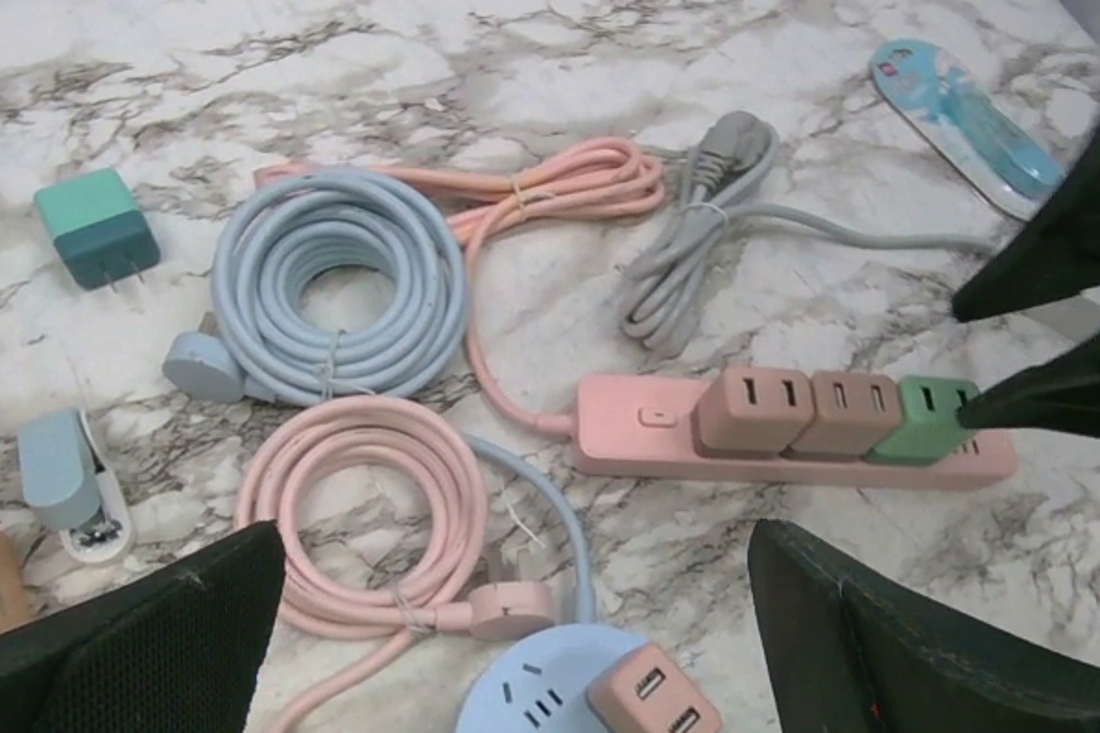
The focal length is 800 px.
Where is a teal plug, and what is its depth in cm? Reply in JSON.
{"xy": [89, 207], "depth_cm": 37.5}
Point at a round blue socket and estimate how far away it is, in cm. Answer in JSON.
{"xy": [528, 713], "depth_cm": 31.6}
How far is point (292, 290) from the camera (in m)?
0.381
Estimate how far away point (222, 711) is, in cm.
12.0
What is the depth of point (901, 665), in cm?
8.8
